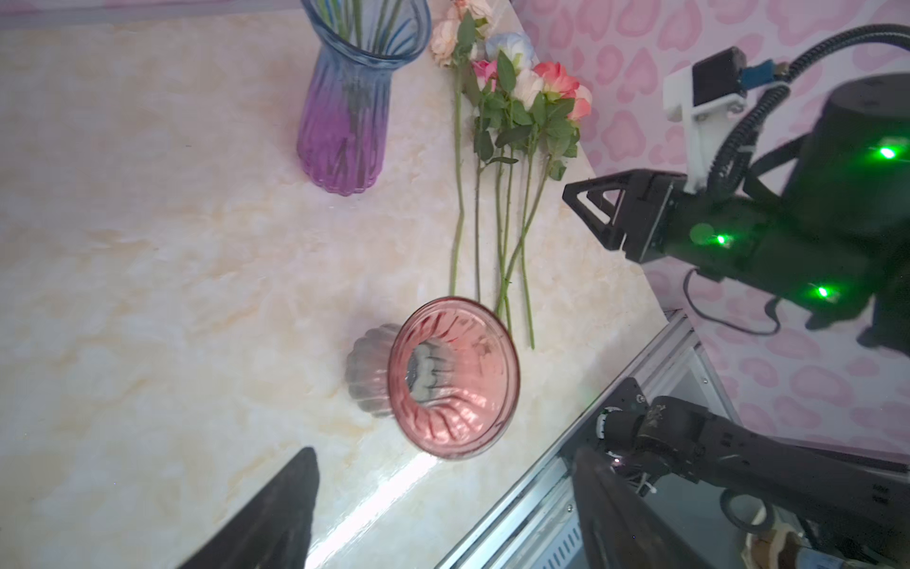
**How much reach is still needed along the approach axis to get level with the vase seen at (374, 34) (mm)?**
around 278 mm

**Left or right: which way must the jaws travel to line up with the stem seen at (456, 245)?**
right

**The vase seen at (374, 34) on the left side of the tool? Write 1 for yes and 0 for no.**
1

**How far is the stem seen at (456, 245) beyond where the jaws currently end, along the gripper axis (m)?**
around 0.393 m

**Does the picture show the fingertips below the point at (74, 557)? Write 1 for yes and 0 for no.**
0

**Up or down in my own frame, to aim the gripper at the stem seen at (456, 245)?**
down

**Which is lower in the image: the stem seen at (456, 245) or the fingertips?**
the fingertips

